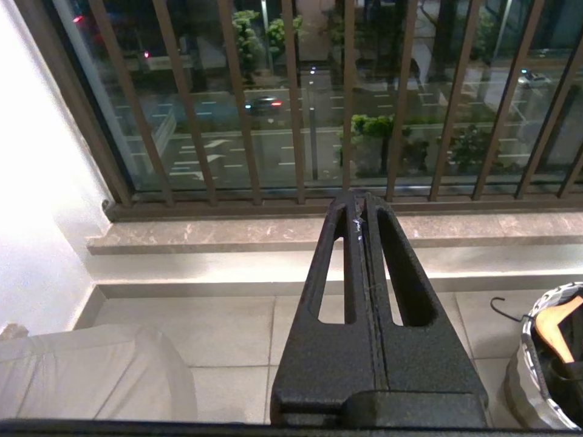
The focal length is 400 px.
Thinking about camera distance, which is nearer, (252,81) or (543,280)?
(252,81)

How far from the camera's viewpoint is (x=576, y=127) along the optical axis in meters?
0.970

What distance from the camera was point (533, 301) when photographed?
3.959 feet

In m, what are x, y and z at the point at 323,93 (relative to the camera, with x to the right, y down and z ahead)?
(0.078, -0.295, 0.940)

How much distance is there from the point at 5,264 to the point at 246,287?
0.620 metres

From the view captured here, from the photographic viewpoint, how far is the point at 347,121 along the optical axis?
38.20 inches

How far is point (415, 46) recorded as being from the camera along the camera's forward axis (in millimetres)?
847

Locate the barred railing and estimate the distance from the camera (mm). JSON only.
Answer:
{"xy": [293, 103], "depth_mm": 943}

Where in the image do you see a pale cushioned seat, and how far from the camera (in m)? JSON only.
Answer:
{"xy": [68, 376], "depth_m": 0.528}

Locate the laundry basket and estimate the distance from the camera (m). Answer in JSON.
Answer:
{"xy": [520, 371], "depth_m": 0.824}

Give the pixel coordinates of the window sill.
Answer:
(480, 227)

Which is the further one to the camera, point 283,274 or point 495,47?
point 283,274

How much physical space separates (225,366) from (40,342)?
68.8 cm

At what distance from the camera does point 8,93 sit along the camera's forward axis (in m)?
0.913

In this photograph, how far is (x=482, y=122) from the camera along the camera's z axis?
97.3cm

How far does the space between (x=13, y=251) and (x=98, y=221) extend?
21.7 cm

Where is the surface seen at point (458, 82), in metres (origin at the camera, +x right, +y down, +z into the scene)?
(0.382, -0.311, 0.885)

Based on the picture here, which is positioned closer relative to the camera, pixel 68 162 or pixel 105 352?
pixel 105 352

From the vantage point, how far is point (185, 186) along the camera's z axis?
1194 millimetres

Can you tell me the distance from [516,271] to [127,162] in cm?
122.1

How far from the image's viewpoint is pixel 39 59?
938 millimetres
